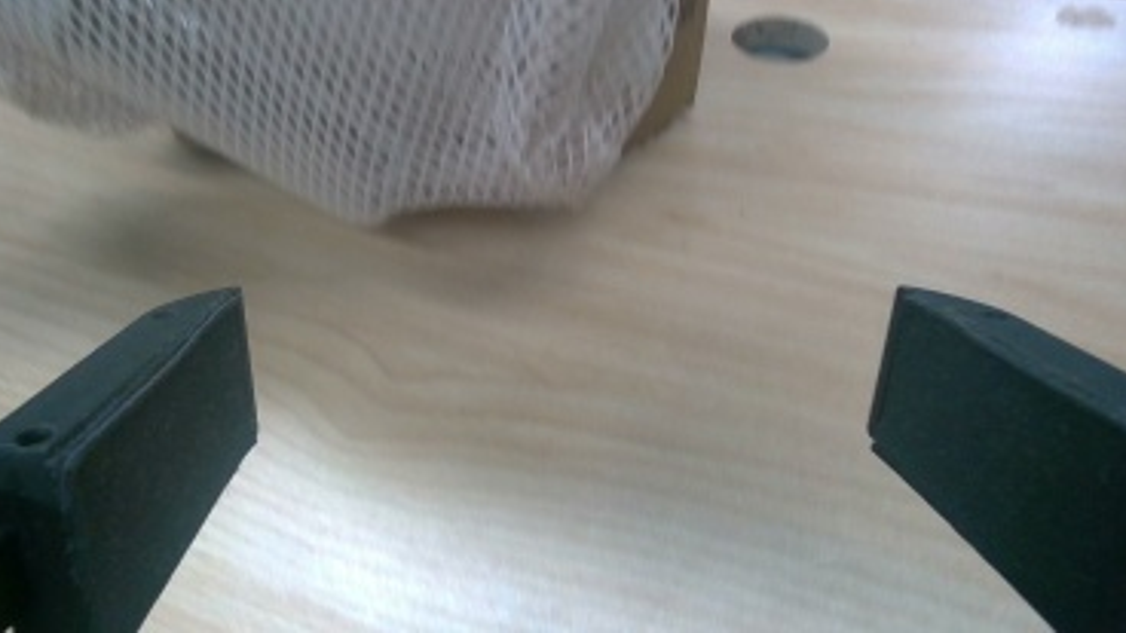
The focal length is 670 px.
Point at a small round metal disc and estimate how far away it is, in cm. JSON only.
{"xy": [778, 38], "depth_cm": 35.8}
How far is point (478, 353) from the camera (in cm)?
23.1
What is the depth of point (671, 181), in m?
0.284
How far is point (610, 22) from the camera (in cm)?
18.9
